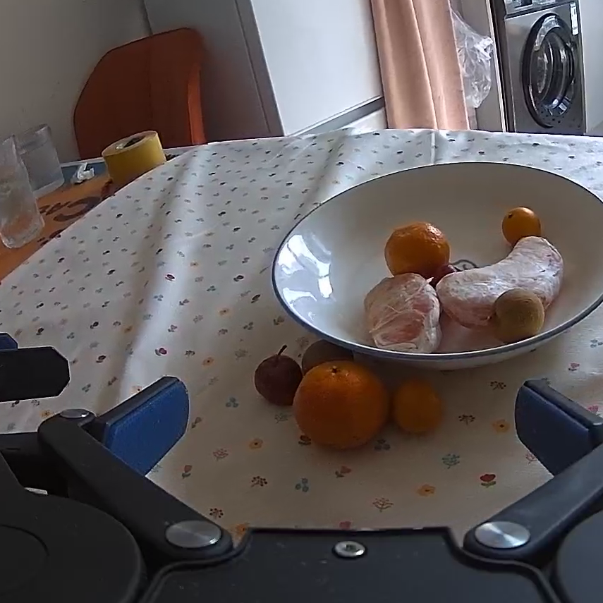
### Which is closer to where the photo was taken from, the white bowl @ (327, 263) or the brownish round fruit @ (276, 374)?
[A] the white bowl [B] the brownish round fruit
B

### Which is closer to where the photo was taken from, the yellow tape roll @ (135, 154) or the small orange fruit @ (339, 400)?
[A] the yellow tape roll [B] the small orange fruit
B

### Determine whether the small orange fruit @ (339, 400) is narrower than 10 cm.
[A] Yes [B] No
A

